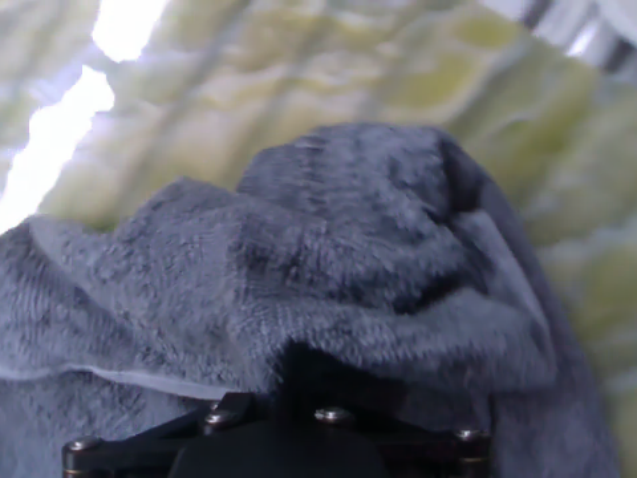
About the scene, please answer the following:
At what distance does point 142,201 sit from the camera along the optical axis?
0.287 m

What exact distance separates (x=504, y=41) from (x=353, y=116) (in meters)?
0.073

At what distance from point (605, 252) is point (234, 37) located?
0.192 metres

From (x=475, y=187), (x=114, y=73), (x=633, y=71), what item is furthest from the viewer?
(x=114, y=73)

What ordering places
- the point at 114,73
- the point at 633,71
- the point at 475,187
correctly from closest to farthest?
the point at 475,187 < the point at 633,71 < the point at 114,73

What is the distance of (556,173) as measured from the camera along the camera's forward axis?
0.267 meters

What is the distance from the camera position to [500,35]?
0.268 meters

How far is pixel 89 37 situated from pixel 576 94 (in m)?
0.227

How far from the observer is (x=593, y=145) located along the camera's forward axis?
0.265 metres

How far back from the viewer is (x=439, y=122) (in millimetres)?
272

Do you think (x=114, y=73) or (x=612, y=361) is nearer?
(x=612, y=361)

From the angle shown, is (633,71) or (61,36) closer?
(633,71)

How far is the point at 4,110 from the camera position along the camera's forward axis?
0.294 m

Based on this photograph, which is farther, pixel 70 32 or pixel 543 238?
pixel 70 32

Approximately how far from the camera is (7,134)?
29.4 centimetres

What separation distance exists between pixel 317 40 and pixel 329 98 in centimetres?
2.8

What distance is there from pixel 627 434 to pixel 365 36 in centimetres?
20.8

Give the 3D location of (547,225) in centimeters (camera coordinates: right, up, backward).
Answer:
(9.9, 0.6, -26.7)

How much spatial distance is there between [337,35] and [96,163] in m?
0.131

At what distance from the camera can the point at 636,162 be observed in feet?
0.864

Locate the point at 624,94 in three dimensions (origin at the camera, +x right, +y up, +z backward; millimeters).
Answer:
(130, 61, -264)

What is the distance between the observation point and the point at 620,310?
0.265 m

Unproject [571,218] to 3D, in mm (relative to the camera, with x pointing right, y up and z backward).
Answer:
(109, 9, -266)
